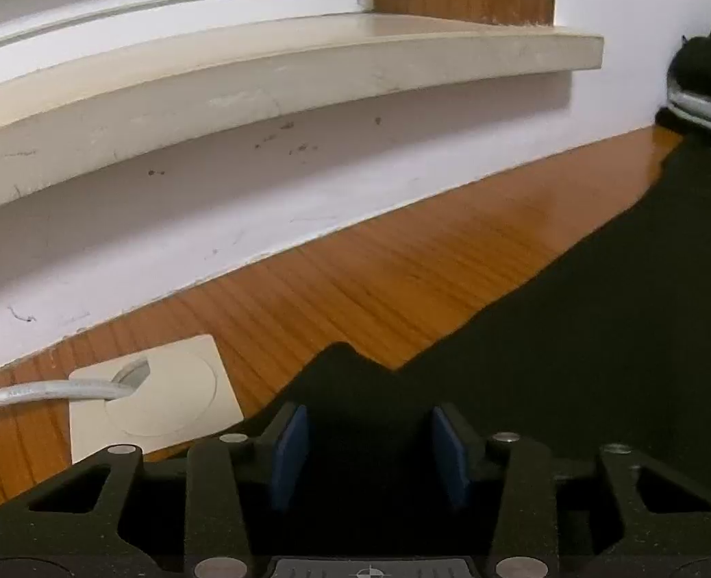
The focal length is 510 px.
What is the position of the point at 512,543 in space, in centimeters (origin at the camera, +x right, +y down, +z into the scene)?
(2.1, 3.5, 6.2)

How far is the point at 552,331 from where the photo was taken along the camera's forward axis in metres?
0.188

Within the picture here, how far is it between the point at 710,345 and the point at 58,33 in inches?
13.56

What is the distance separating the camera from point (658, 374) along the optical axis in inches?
6.53

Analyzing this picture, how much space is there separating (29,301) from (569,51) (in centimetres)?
33.3

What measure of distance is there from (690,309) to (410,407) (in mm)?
139

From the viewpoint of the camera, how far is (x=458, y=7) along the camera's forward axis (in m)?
0.281

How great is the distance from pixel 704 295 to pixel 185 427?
22.8cm

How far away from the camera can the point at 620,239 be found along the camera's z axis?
9.52 inches

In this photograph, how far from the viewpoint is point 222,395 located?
0.180m

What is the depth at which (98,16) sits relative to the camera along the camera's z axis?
0.735 ft

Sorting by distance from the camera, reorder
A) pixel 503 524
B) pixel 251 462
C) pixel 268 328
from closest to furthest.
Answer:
pixel 503 524 < pixel 251 462 < pixel 268 328

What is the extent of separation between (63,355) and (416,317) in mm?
154

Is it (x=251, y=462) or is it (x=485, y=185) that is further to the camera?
(x=485, y=185)

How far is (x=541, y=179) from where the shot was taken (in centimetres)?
34.8

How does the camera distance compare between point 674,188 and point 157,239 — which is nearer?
point 157,239

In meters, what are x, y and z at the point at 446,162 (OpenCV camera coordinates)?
(0.057, -0.079, 0.315)

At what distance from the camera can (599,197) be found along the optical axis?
330 millimetres

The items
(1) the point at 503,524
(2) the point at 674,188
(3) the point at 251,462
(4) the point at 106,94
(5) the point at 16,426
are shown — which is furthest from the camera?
(2) the point at 674,188

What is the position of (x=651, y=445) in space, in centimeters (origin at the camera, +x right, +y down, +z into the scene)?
(9.6, 5.1, 14.2)

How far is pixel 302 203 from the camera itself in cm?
25.9

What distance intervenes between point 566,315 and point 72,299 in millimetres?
208

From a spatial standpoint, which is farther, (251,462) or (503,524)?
(251,462)
